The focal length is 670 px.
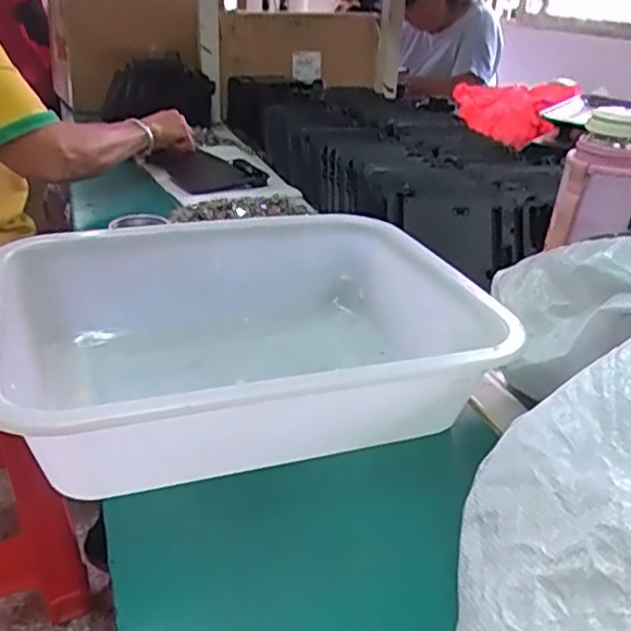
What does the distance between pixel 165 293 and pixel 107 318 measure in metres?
0.058

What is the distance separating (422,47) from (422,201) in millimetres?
1614

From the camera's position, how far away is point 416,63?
7.166 feet

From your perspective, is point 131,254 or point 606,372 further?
point 131,254

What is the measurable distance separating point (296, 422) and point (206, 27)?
1.099 meters

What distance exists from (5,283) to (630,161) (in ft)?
1.750

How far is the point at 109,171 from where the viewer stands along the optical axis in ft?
3.308

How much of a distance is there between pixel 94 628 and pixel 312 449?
0.988m

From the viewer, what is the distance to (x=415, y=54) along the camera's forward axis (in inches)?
85.65

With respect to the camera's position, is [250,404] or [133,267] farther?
[133,267]

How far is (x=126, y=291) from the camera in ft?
1.985

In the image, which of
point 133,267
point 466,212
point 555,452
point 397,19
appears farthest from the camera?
point 397,19

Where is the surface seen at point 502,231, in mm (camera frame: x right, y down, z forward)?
(214, -97, 762)

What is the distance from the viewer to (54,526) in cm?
113.5

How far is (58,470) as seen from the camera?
389 millimetres

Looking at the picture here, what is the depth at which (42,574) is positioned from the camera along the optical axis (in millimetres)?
1157

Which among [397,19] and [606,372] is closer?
[606,372]

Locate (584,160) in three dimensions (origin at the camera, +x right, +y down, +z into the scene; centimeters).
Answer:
(23.4, -13.5, 57.9)

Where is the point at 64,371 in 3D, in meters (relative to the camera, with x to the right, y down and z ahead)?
(-0.226, 0.051, 0.600)

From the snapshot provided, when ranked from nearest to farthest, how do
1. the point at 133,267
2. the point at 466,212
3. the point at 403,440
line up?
the point at 403,440
the point at 133,267
the point at 466,212

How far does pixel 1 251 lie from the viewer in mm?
549

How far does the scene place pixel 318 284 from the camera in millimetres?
691

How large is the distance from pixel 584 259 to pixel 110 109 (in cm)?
121.1
